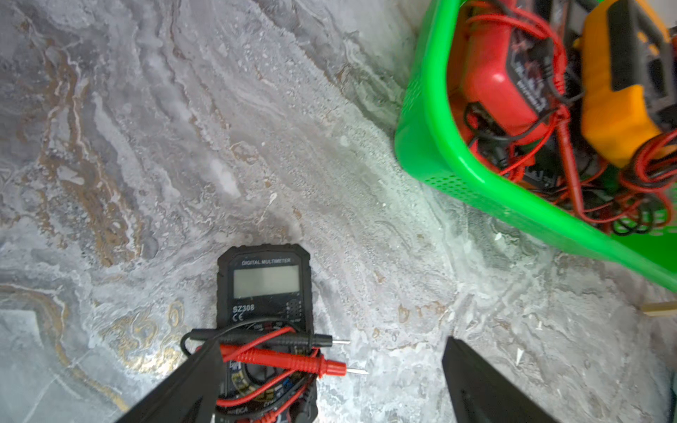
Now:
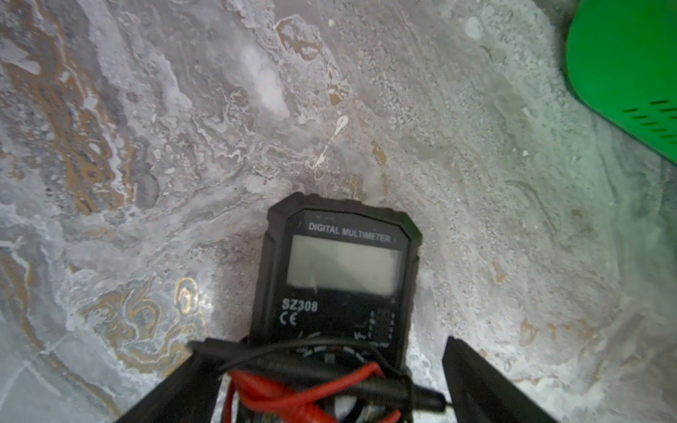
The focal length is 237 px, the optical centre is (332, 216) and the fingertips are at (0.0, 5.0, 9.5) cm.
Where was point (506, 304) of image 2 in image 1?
[387, 296]
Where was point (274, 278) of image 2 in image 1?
[225, 296]
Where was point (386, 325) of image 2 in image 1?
[297, 309]
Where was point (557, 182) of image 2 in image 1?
[405, 219]
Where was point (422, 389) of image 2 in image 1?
[318, 335]
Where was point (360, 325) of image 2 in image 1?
[281, 312]
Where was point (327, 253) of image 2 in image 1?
[255, 275]
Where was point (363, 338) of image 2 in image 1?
[284, 319]
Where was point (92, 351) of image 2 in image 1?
[107, 361]
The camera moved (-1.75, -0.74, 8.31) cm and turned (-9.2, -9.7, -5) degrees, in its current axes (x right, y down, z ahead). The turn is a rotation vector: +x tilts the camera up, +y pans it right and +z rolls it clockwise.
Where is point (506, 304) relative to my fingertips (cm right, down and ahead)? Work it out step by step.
Match in image 1: (387, 296)
Lens distortion: small
Without the rotation = (387, 296) rotated by (9.2, 9.7, 5) degrees = (422, 265)
Parallax in x = 422 − 506 = -84 px
Pixels from centre = 422 − 332 = 90 px
Depth = (focal length × move right − pixels from centre × move ahead) ÷ parallax = (237 × (-1.75) − 90 × 8.31) ÷ (-84) = (-414.75 − 747.9) ÷ (-84) = -1162.65 ÷ (-84) = 13.8 cm
Right of the camera ≈ 10.1 cm
Down from the camera ≈ 4.8 cm
Offset = (right, down, depth) − fingertips = (10.1, 4.8, 13.8) − (0.0, 5.0, 9.5) = (10.1, -0.2, 4.3) cm
Between the fingers? no
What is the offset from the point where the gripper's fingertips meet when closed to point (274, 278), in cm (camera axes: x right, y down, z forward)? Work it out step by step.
Match in image 1: (225, 296)
Lens distortion: small, but non-square pixels can throw off triangulation
Estimated depth ≈ 8.5 cm
Right of the camera = (x − centre x) × depth ÷ focal length = (274 − 332) × 8.5 ÷ 237 = -2.1 cm
Down from the camera = (y − centre y) × depth ÷ focal length = (278 − 216) × 8.5 ÷ 237 = 2.2 cm
Offset = (right, down, depth) − fingertips = (-2.1, 2.2, 8.5) − (0.0, 5.0, 9.5) = (-2.1, -2.8, -1.0) cm
Between the fingers? no
